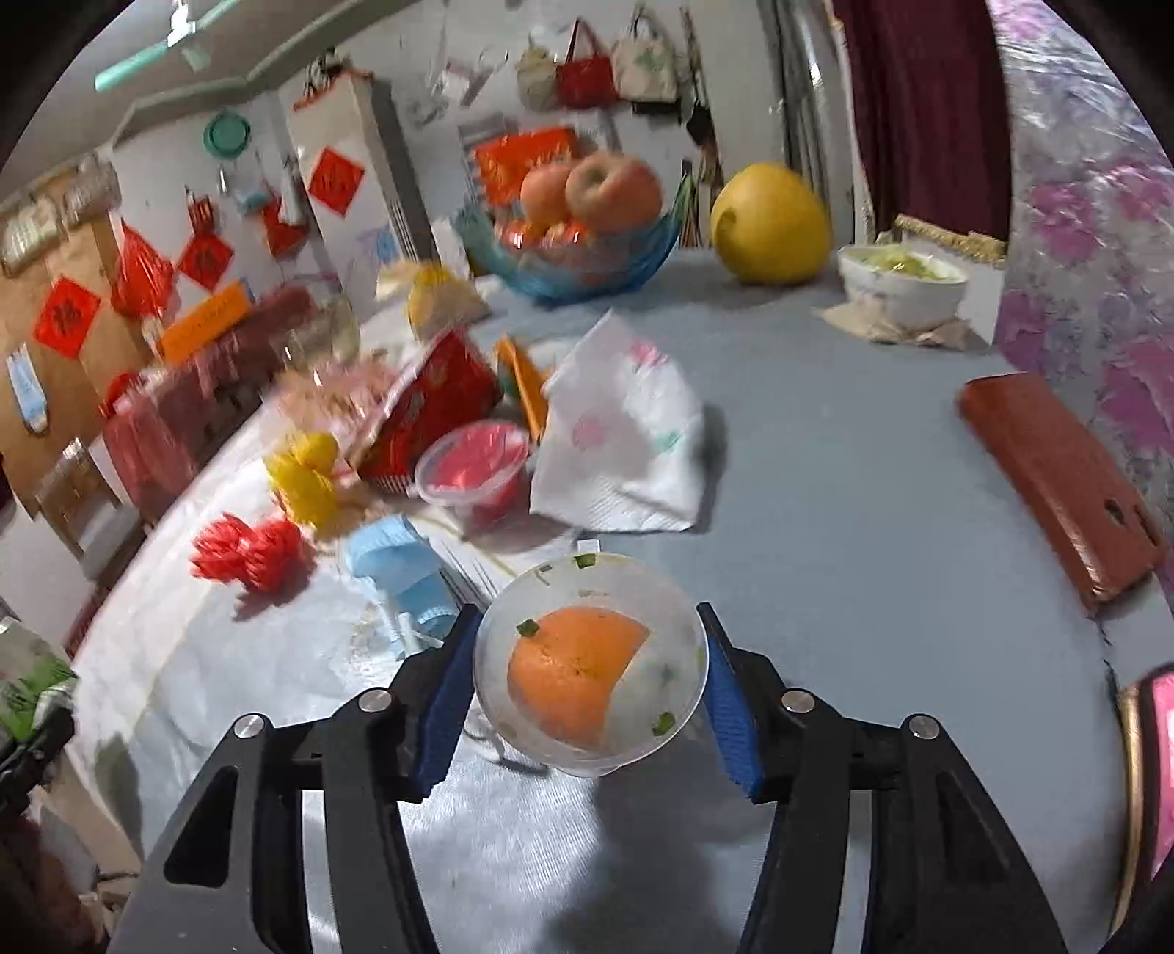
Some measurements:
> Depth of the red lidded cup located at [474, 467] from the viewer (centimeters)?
The red lidded cup located at [474, 467] sits about 21.0 centimeters away.
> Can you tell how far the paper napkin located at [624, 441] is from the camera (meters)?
About 0.205 meters.
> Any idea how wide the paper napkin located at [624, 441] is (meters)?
Something like 0.075 meters.
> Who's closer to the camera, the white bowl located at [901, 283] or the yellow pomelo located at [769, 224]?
The white bowl is the nearer one.
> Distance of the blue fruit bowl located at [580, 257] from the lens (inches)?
It's roughly 16.0 inches from the lens.
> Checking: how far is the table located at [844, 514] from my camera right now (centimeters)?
Close to 17.6 centimeters.
